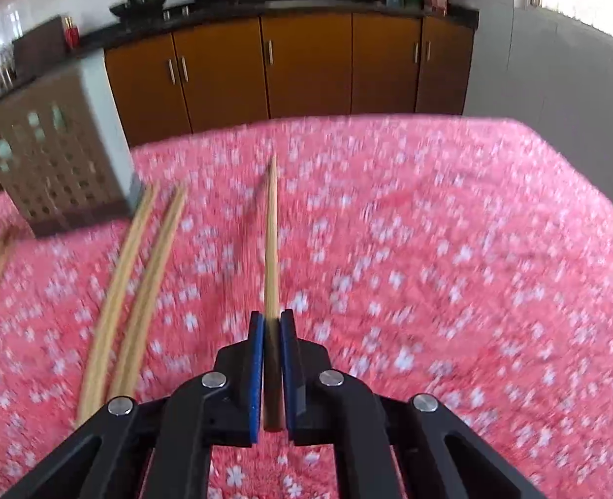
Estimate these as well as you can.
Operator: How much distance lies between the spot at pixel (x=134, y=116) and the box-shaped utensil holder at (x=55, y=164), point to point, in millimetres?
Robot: ~1265 mm
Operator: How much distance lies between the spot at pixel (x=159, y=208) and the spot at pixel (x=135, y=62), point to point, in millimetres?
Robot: ~1222 mm
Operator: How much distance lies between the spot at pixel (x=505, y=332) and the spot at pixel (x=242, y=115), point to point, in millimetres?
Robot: ~1413 mm
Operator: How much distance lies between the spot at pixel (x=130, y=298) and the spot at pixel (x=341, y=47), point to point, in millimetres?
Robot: ~1419 mm
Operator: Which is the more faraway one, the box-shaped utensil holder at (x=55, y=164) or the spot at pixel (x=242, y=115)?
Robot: Looks like the spot at pixel (x=242, y=115).
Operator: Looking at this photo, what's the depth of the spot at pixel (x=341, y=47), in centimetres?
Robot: 118.0 cm, roughly.
